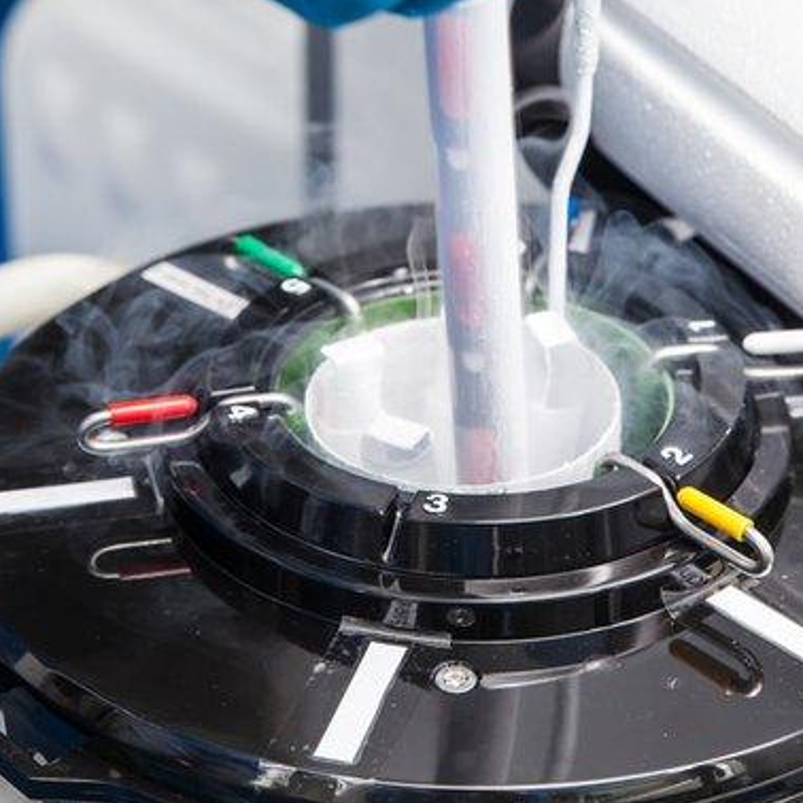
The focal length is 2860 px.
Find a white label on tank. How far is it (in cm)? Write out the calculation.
Pixel: (360, 702)
Edges: (330, 759), (391, 644)
Size in pixels = √((391 - 330)² + (759 - 644)²) = 130 px
Real size ≈ 3.5 cm
Distance = focal length · real size / size in pixels = 2860 · 3.5 / 130 = 77.0 cm
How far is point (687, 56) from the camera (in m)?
0.92
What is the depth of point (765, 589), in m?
0.81
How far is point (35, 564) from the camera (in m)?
0.81
